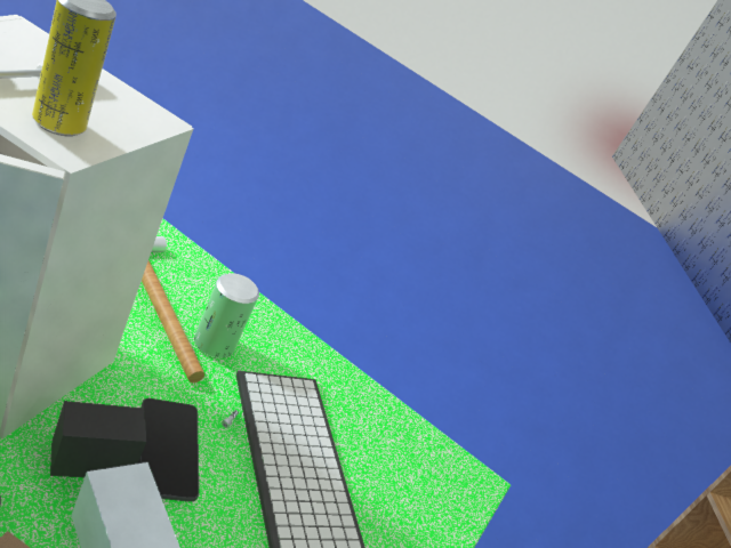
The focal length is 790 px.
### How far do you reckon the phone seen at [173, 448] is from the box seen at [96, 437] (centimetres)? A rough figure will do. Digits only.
14

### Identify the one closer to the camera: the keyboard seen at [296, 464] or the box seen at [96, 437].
box

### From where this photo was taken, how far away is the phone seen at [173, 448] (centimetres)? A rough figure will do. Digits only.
103

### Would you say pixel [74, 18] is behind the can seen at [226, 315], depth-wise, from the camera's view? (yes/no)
no

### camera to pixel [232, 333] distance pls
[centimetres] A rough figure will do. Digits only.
118

